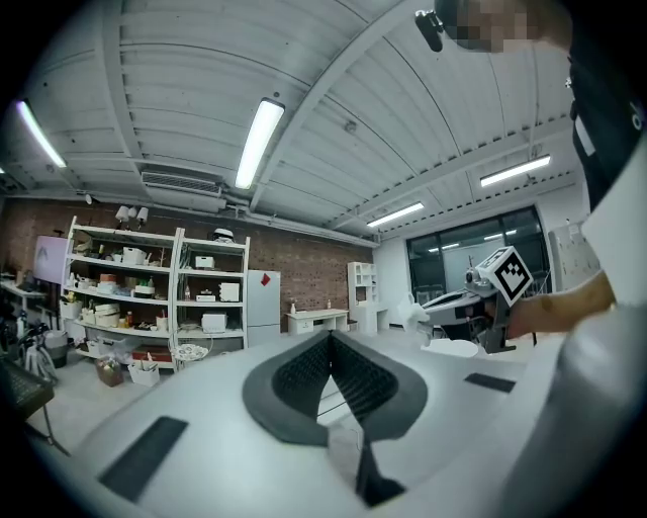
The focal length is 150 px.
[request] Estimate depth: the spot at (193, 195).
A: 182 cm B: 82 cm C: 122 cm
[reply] A: 182 cm
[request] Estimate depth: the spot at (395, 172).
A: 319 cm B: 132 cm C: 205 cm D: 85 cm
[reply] C: 205 cm
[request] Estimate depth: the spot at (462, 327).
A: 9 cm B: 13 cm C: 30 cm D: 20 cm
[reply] D: 20 cm
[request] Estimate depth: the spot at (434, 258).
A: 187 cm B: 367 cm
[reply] B: 367 cm
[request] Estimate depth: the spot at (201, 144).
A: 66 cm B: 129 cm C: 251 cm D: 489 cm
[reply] B: 129 cm
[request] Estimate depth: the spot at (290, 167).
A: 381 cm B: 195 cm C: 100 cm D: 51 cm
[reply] B: 195 cm
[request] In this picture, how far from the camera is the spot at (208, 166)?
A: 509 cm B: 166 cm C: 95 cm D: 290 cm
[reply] B: 166 cm
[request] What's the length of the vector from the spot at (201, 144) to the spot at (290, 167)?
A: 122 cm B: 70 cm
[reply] A: 122 cm
